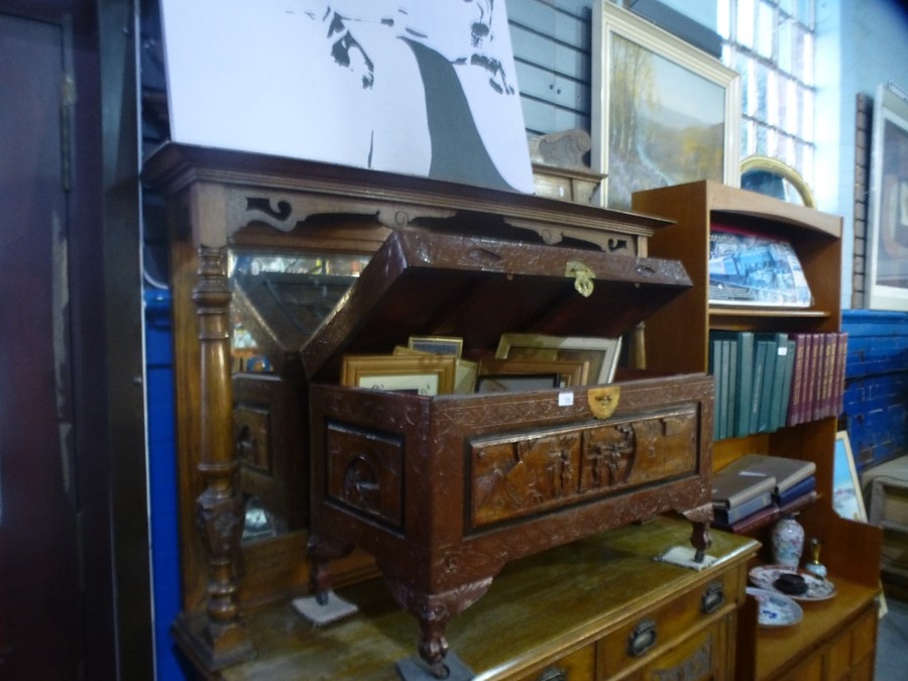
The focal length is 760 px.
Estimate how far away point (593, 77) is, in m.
2.381
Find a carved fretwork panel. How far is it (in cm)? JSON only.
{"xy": [577, 463], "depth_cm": 142.4}
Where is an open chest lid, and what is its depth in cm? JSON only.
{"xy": [485, 297], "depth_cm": 161.0}
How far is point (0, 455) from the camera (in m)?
1.477
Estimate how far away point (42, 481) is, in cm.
151.4
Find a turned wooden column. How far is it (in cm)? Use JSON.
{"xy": [217, 467], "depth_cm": 134.5}
